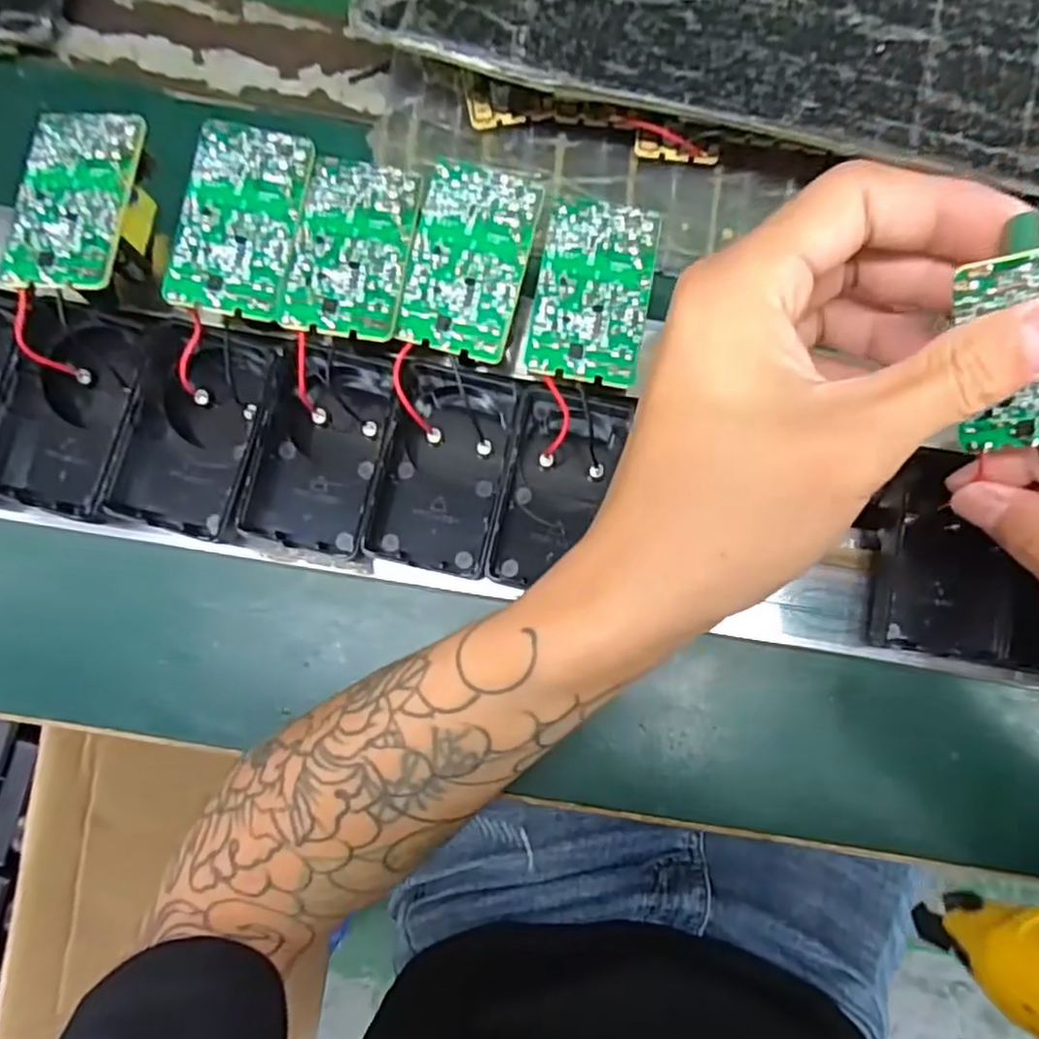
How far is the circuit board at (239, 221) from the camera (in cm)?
22.2
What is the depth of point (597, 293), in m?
0.220
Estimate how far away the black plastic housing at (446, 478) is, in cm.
24.4
